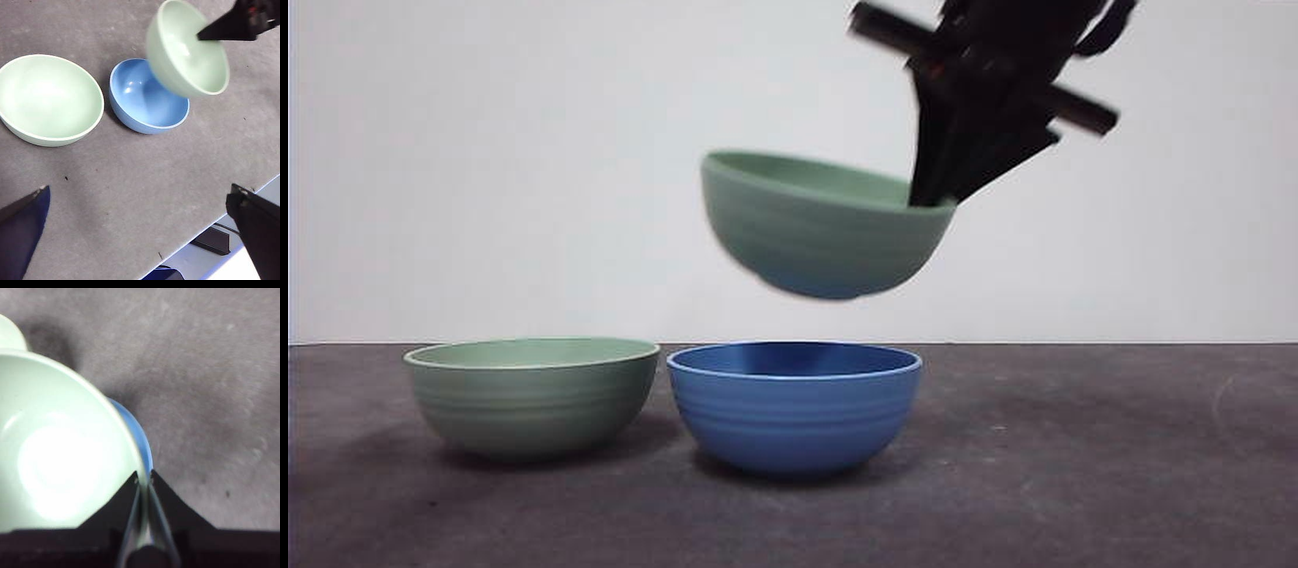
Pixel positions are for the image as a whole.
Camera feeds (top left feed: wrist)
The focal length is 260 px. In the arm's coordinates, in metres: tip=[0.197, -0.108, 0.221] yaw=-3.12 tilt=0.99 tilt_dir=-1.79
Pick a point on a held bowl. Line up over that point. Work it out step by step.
Held bowl: at (185, 50)
Going straight down, the gripper lands at: (74, 264)
Gap right in the image: about 0.121 m
Gap up in the image: about 0.306 m
Image right, in the arm's axes = (cos(yaw), sin(yaw)) = (cos(-3.12), sin(-3.12)) = (-1.000, -0.022)
Image up, in the arm's axes = (-sin(yaw), cos(yaw)) = (0.022, -1.000)
Move = gap right * image right + gap up * image up = 0.121 * (-1.000, -0.022) + 0.306 * (0.022, -1.000) = (-0.114, -0.309) m
Target = tip + move = (0.197, -0.108) + (-0.114, -0.309) = (0.083, -0.417) m
Distance to move = sqrt((-0.114)^2 + (-0.309)^2) = 0.329 m
Lined up before moving (within 0.02 m)? 0.329 >= 0.02, so no
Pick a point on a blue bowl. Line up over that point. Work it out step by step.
Blue bowl: at (145, 98)
Going straight down, the gripper lands at: (74, 264)
Gap right in the image: about 0.086 m
Gap up in the image: about 0.272 m
Image right, in the arm's axes = (cos(yaw), sin(yaw)) = (cos(-3.12), sin(-3.12)) = (-1.000, -0.022)
Image up, in the arm's axes = (-sin(yaw), cos(yaw)) = (0.022, -1.000)
Move = gap right * image right + gap up * image up = 0.086 * (-1.000, -0.022) + 0.272 * (0.022, -1.000) = (-0.080, -0.274) m
Target = tip + move = (0.197, -0.108) + (-0.080, -0.274) = (0.117, -0.382) m
Distance to move = sqrt((-0.080)^2 + (-0.274)^2) = 0.285 m
Lined up before moving (within 0.02 m)? 0.285 >= 0.02, so no
